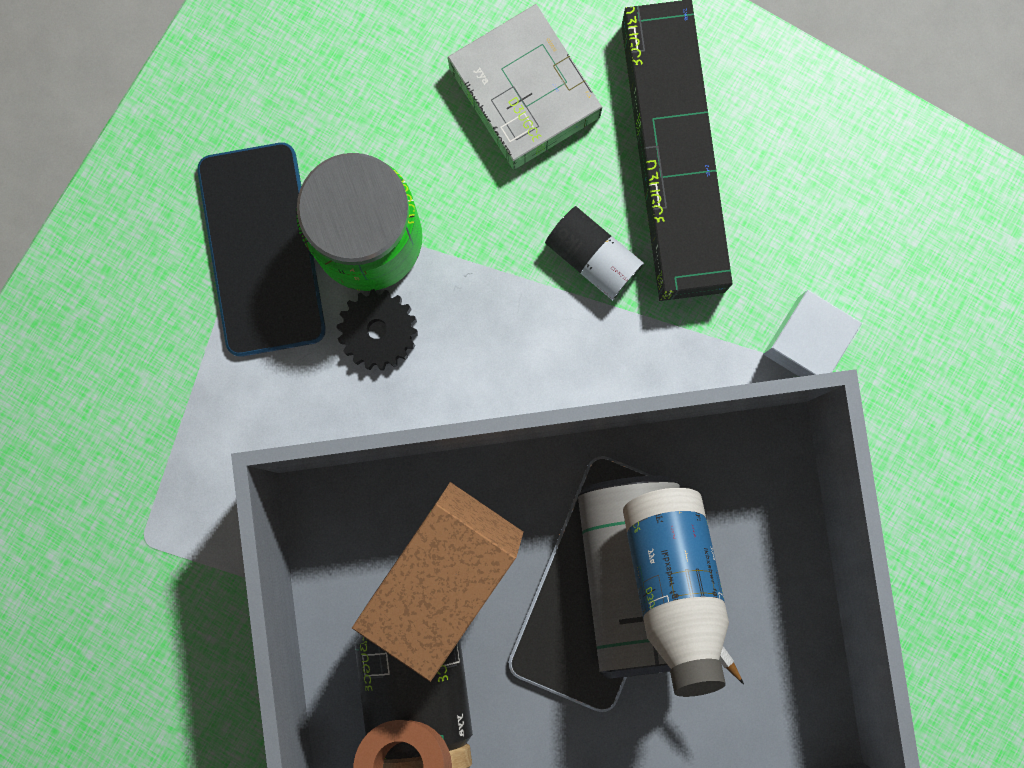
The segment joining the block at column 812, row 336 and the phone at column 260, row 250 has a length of 38 centimeters.
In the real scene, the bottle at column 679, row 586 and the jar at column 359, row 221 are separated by 30 centimeters, point to point.
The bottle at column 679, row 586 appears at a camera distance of 84 centimeters.
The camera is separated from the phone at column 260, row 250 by 100 centimeters.
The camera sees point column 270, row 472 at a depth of 96 centimeters.
